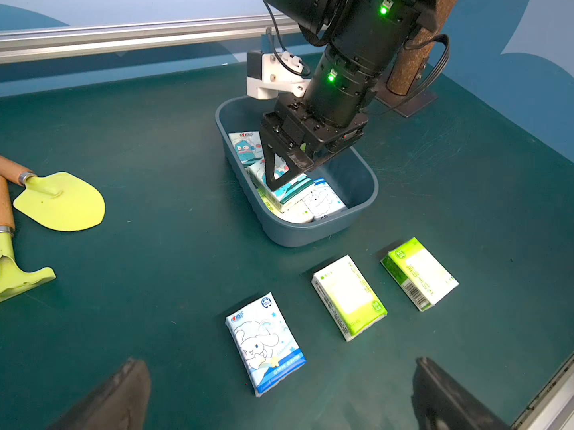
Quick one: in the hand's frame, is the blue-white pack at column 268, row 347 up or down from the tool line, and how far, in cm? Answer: 13 down
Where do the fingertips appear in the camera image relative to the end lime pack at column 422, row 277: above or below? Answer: below
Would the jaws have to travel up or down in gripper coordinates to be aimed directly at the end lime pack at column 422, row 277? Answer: down
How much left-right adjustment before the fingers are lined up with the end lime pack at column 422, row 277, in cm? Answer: 17 to the right
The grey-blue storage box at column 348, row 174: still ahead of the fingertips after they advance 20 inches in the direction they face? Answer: no
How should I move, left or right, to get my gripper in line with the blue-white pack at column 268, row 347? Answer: left
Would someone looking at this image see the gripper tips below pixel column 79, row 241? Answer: yes
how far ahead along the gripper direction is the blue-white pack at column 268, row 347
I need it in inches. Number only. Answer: 4
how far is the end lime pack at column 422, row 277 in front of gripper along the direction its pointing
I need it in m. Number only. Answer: 0.18
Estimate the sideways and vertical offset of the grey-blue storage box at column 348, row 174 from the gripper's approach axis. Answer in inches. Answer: 4 to the right; 2 down
